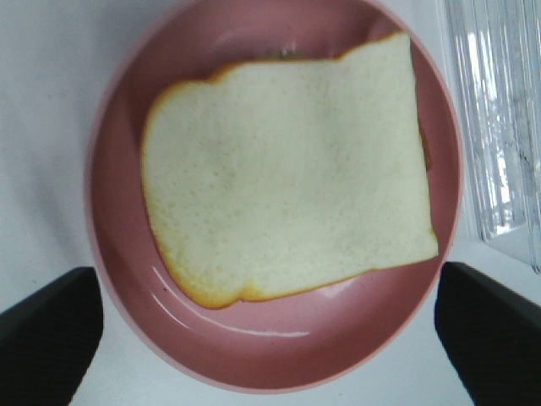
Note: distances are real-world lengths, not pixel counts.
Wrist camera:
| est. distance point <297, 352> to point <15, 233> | 16 centimetres. |
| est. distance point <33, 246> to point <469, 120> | 27 centimetres. |
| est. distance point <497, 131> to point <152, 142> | 23 centimetres. |
